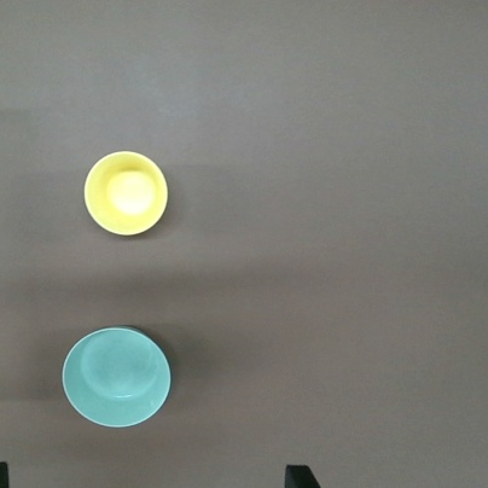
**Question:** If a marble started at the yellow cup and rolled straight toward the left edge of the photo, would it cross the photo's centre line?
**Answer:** no

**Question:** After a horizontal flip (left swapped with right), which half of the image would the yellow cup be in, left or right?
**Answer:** right

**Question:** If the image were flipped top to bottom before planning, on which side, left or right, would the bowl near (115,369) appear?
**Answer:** left

